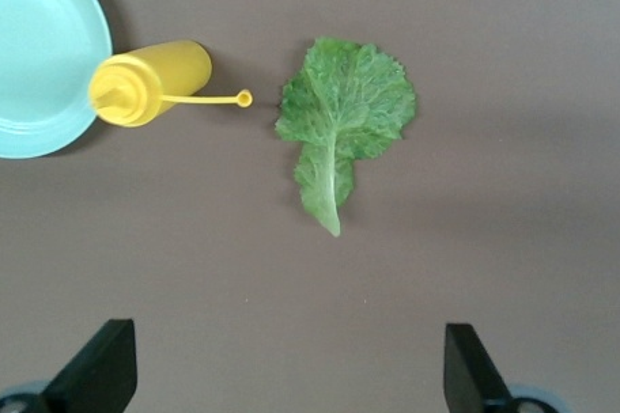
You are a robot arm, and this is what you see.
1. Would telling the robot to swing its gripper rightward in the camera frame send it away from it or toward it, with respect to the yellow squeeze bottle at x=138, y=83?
away from it
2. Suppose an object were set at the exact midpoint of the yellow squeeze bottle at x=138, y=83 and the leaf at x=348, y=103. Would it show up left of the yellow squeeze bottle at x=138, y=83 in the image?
no
